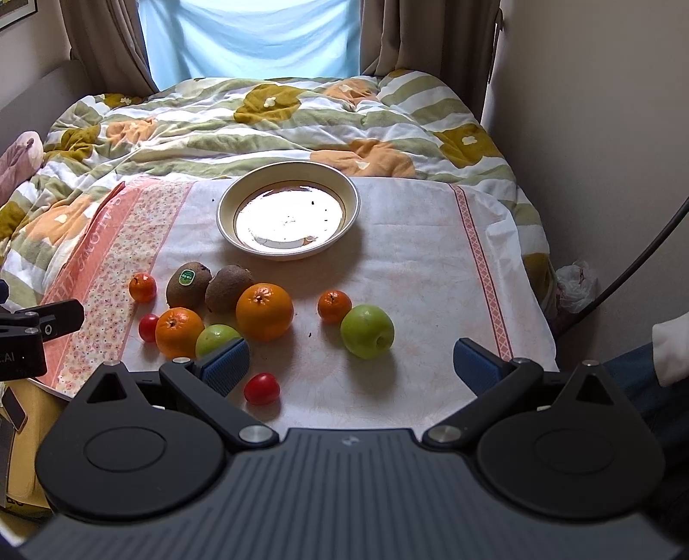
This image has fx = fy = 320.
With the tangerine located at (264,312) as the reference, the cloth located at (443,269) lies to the right in the picture.
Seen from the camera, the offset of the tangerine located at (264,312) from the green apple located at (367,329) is 10 cm left, 1 cm up and 1 cm forward.
